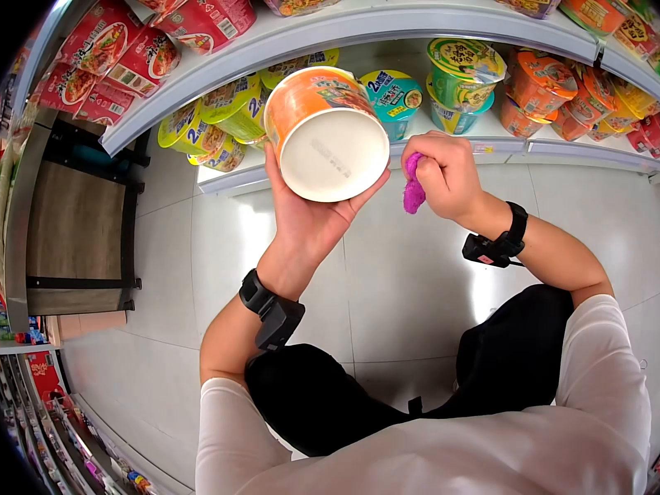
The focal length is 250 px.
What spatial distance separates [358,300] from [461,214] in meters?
0.468

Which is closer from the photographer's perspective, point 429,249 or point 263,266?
point 263,266

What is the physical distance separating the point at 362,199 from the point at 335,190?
0.034 m

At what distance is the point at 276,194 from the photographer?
267 mm

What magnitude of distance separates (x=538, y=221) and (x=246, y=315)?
37.1cm

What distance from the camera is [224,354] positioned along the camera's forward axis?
288 millimetres

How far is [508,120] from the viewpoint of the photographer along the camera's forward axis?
40.2 centimetres

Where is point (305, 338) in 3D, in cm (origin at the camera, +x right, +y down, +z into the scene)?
(-7.6, 27.8, 73.6)

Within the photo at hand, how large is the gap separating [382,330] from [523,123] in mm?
618

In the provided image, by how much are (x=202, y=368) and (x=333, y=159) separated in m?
0.317

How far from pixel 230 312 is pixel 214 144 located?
392 mm

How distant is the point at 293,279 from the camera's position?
27.5 cm

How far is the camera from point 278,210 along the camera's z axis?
0.265m

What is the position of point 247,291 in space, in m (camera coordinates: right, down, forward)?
(-0.096, 0.050, 0.279)

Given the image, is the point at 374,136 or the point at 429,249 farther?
the point at 429,249

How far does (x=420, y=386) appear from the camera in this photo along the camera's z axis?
1.977ft

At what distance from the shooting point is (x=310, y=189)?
25.9 centimetres

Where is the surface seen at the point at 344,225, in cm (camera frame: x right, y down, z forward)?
(1.6, -2.5, 28.5)

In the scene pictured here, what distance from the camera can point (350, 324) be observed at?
0.674 meters

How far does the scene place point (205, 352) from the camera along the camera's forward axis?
295 millimetres
